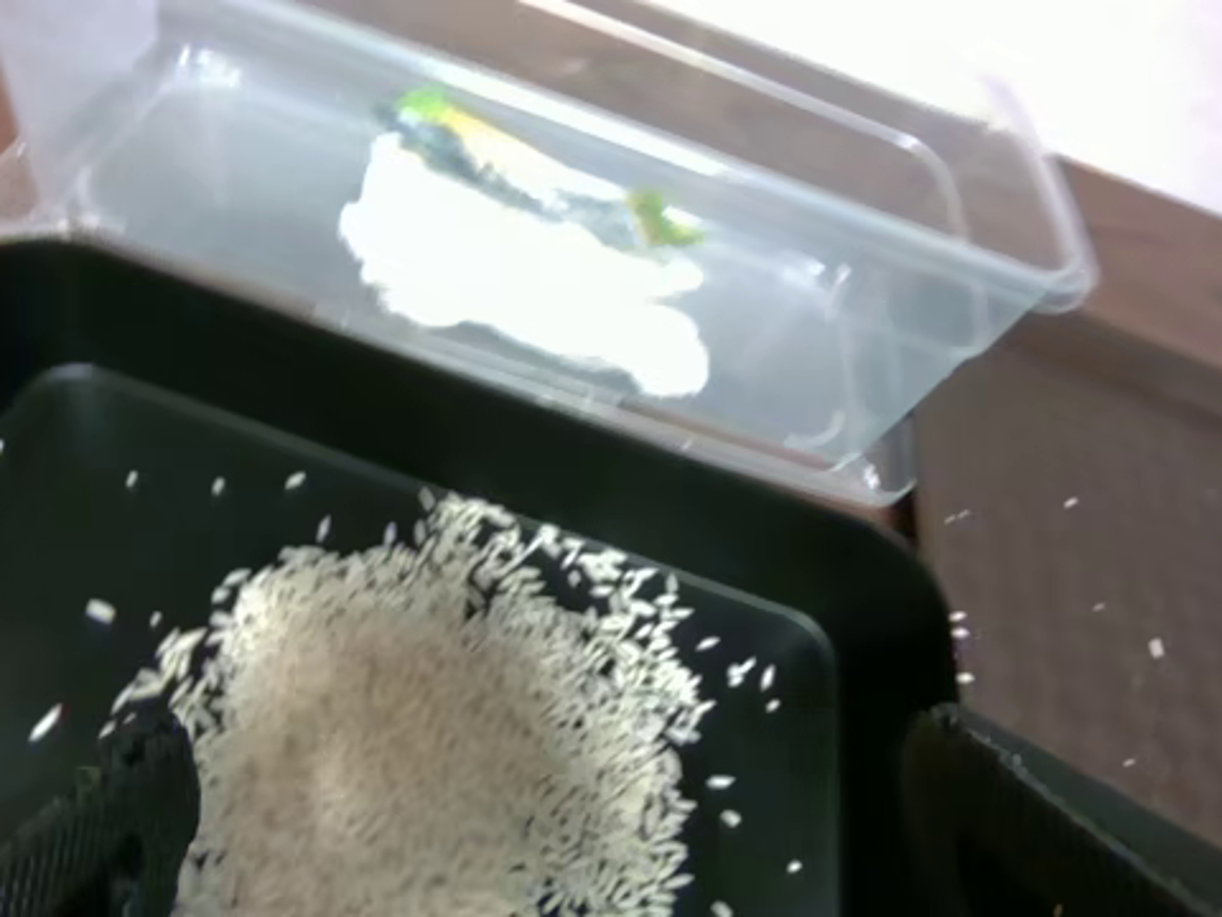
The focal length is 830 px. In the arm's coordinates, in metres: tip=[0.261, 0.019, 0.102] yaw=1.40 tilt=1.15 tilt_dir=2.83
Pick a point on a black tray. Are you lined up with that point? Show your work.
Black tray: pixel (57, 352)
Spot straight below the gripper: below the image
Error right in the image ≈ -0.113 m
Error up in the image ≈ 0.137 m
Image right, in the arm's axes = (cos(yaw), sin(yaw)) = (cos(1.40), sin(1.40)) = (0.170, 0.985)
Image up, in the arm's axes = (-sin(yaw), cos(yaw)) = (-0.985, 0.170)
Move = error right × image right + error up × image up = -0.113 × (0.170, 0.985) + 0.137 × (-0.985, 0.170) = (-0.154, -0.088) m
New position = tip + move = (0.261, 0.019) + (-0.154, -0.088) = (0.107, -0.069) m
Length of the move = √((-0.154)² + (-0.088)²) = 0.177 m
Lined up (within 0.02 m)? 0.177 ≥ 0.02, so no
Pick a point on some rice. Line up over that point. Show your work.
Rice: pixel (434, 722)
Spot straight below the gripper: below the image
Error right in the image ≈ 0.005 m
Error up in the image ≈ 0.043 m
Image right, in the arm's axes = (cos(yaw), sin(yaw)) = (cos(1.40), sin(1.40)) = (0.170, 0.985)
Image up, in the arm's axes = (-sin(yaw), cos(yaw)) = (-0.985, 0.170)
Move = error right × image right + error up × image up = 0.005 × (0.170, 0.985) + 0.043 × (-0.985, 0.170) = (-0.042, 0.012) m
New position = tip + move = (0.261, 0.019) + (-0.042, 0.012) = (0.219, 0.031) m
Length of the move = √((-0.042)² + 0.012²) = 0.044 m
Lined up before the move (within 0.02 m)? 0.044 ≥ 0.02, so no
